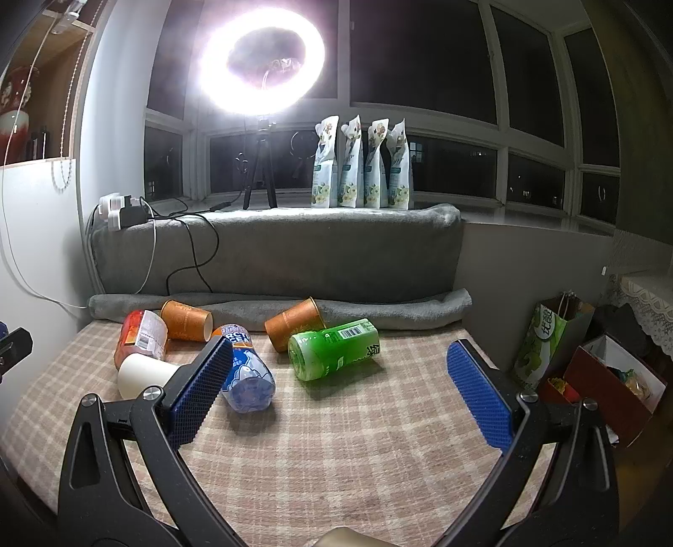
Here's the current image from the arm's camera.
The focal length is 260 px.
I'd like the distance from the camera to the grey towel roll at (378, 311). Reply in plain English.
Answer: From the look of it, the grey towel roll at (378, 311) is 413 mm from the camera.
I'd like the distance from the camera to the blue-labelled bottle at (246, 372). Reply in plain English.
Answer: From the look of it, the blue-labelled bottle at (246, 372) is 246 mm from the camera.
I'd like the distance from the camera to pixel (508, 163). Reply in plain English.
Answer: From the look of it, pixel (508, 163) is 1108 mm from the camera.
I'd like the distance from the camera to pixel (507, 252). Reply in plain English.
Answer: From the look of it, pixel (507, 252) is 460 mm from the camera.
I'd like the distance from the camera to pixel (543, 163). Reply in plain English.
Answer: From the look of it, pixel (543, 163) is 1108 mm from the camera.
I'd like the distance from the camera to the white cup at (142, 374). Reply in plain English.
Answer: From the look of it, the white cup at (142, 374) is 209 mm from the camera.
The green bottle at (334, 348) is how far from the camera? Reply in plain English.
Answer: Looking through the camera, the green bottle at (334, 348) is about 311 mm away.
